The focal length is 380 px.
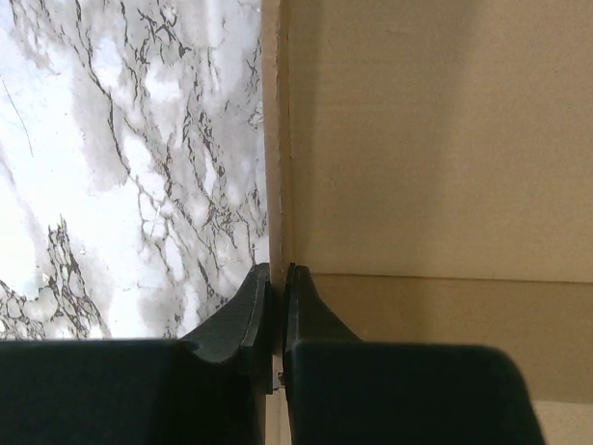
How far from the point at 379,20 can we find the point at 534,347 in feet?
0.490

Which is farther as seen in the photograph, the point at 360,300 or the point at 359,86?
the point at 360,300

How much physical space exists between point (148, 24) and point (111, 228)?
0.324 ft

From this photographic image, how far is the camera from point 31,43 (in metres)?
0.170

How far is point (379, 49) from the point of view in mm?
150

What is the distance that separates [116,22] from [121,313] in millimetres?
146

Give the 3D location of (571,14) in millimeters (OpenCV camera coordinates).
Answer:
(103, -78, 140)

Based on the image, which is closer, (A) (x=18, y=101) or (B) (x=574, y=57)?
(B) (x=574, y=57)

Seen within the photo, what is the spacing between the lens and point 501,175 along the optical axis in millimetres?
164

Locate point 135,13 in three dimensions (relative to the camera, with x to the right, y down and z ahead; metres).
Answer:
(-0.069, -0.090, 0.163)

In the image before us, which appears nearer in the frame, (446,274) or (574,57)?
(574,57)

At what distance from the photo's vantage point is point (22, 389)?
3.1 centimetres

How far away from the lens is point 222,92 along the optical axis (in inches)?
6.68

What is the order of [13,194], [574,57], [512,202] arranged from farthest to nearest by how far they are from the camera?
[13,194]
[512,202]
[574,57]

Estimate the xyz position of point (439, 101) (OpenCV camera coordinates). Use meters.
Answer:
(0.059, -0.050, 0.155)

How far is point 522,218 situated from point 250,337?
0.147 m

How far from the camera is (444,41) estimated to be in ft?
0.483

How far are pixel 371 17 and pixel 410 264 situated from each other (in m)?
0.110

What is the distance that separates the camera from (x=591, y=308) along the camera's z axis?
170 millimetres

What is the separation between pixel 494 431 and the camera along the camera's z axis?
0.029 m

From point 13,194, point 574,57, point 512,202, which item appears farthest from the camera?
point 13,194

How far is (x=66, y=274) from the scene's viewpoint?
20.5cm

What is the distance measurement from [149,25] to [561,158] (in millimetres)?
186
